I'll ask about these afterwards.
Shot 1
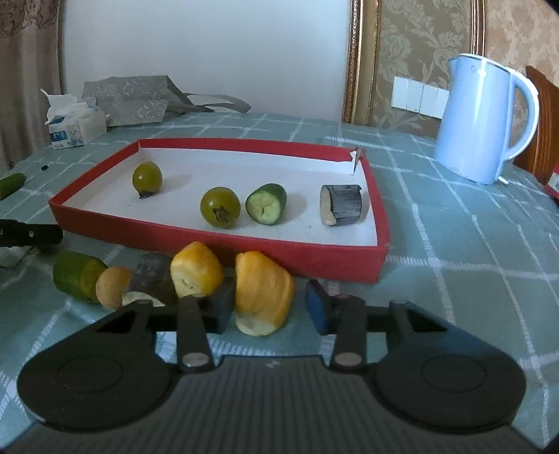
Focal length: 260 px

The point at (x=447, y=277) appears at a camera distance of 7.0 inches.
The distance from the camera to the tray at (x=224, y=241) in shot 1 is 6.6 inches.
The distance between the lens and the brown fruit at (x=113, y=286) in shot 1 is 5.4 inches.
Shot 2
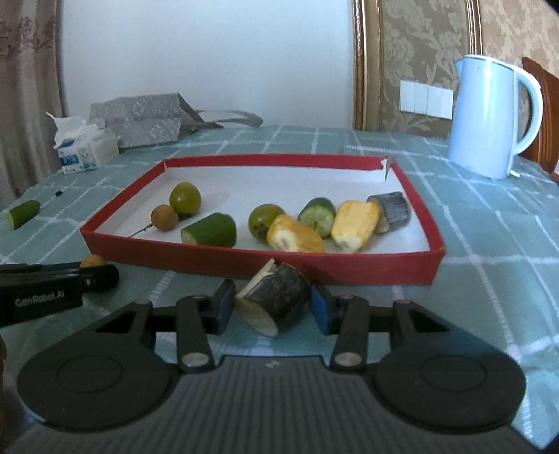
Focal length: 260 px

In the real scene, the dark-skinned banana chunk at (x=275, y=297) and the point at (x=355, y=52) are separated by 26.6 inches, point to point.
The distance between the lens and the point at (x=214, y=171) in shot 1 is 12.2 inches.
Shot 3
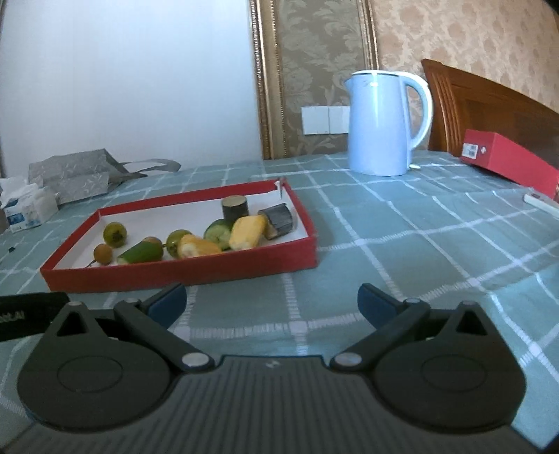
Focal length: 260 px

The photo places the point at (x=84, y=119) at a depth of 28.5 inches.
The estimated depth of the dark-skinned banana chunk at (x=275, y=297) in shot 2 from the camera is 4.8 inches.
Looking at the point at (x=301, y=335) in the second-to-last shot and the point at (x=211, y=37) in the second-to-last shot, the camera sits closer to the point at (x=301, y=335) in the second-to-last shot.
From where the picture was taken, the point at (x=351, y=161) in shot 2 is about 12.5 inches away.
